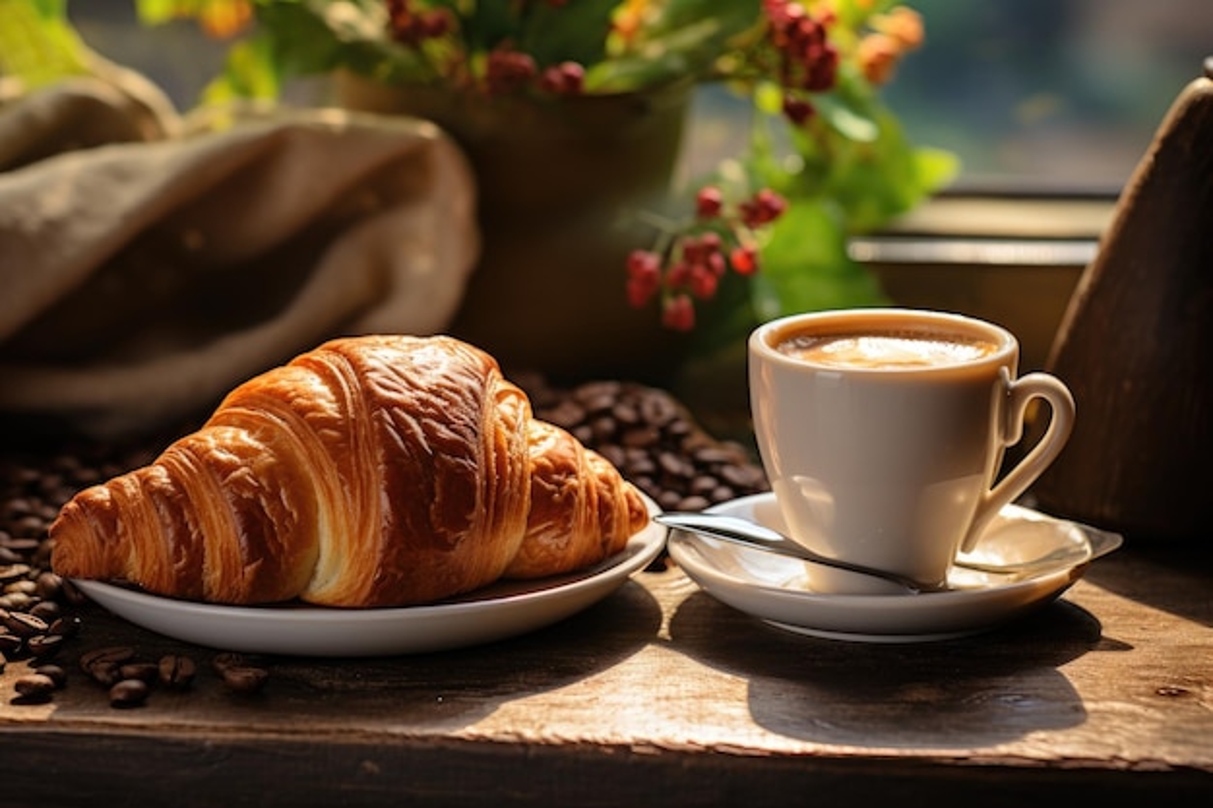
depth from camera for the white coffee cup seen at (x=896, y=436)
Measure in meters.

Roughly 0.730 m.

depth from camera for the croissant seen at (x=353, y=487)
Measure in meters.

Roughly 0.731 m.

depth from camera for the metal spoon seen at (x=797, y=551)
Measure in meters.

Roughly 0.757 m.

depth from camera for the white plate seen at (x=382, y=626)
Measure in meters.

Roughly 0.719 m.

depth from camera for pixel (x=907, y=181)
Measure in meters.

Roughly 1.089 m.

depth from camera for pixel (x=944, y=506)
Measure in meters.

Roughly 0.746 m.

